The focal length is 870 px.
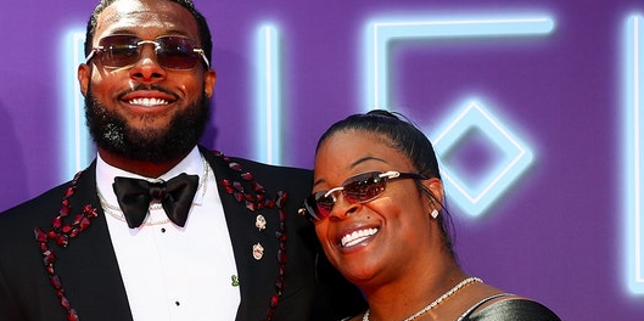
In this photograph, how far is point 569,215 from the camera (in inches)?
111

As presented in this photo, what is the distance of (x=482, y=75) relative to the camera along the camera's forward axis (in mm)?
2840

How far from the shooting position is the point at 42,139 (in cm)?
288

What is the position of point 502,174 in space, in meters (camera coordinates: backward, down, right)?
(-2.82, 0.05, 0.59)

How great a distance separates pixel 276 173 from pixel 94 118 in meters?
0.52

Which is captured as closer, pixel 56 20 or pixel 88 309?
pixel 88 309

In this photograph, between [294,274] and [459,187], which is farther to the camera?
[459,187]

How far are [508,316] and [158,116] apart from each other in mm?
1008

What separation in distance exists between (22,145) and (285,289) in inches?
46.8

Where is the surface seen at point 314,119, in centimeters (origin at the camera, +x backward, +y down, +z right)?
(-287, -14, -2)

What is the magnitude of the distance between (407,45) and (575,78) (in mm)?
556

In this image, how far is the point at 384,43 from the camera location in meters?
2.85

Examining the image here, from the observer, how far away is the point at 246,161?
2475 mm

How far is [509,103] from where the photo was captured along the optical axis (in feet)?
9.31

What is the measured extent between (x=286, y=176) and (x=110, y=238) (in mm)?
526

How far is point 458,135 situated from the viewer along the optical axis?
2.84 m

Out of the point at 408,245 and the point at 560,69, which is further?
the point at 560,69

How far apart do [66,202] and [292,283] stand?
62cm

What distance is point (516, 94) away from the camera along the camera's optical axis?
2.84 meters

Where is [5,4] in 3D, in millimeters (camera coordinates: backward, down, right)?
(-2888, -524, -1060)

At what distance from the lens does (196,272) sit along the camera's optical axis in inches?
85.5
